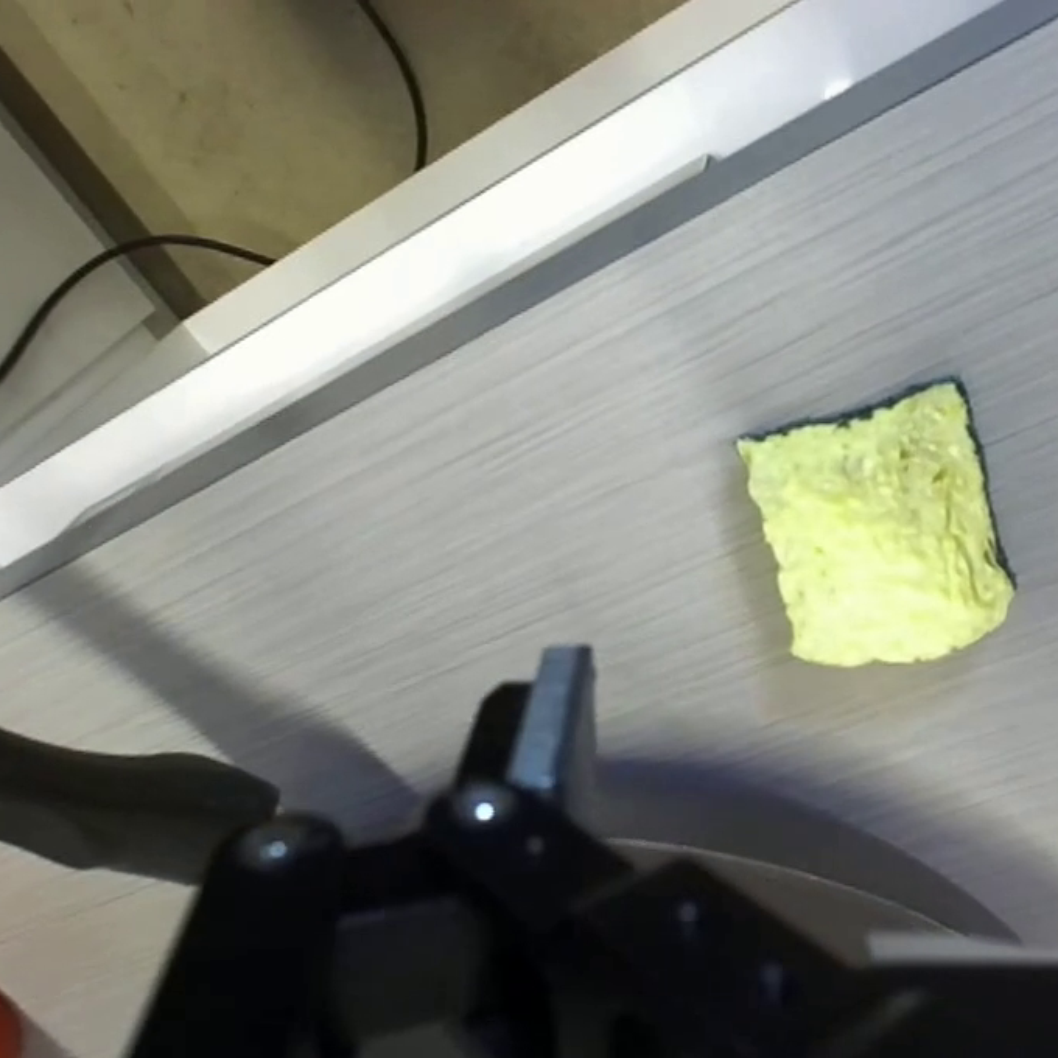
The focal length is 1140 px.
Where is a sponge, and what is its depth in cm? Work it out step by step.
Position in the image: (884, 531)
Edges: (849, 413), (915, 661)
Size in the image = √((915 - 849)² + (661 - 413)²) = 257 px
Real size ≈ 6.4 cm
Distance = focal length × real size / size in the image = 1140 × 6.4 / 257 = 28.4 cm
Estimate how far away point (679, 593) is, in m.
0.306
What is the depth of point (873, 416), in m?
0.260
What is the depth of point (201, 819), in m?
0.297
